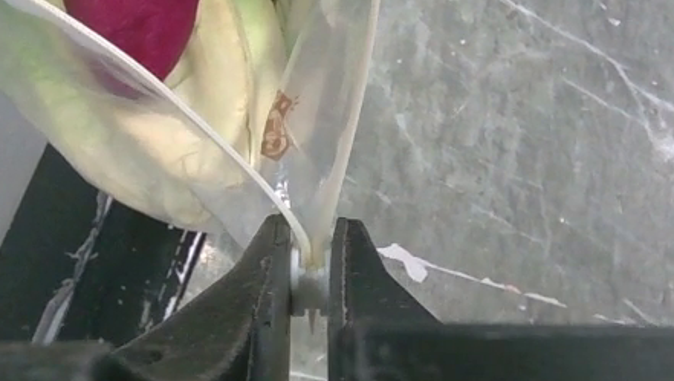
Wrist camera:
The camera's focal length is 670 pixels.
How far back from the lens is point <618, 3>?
0.439 m
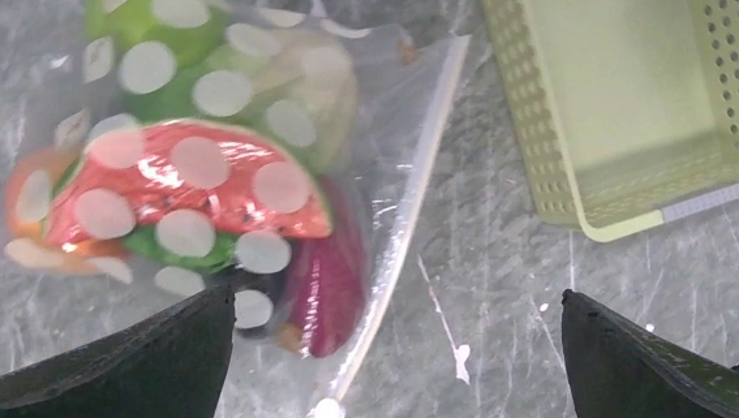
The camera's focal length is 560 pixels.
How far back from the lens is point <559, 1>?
0.461 m
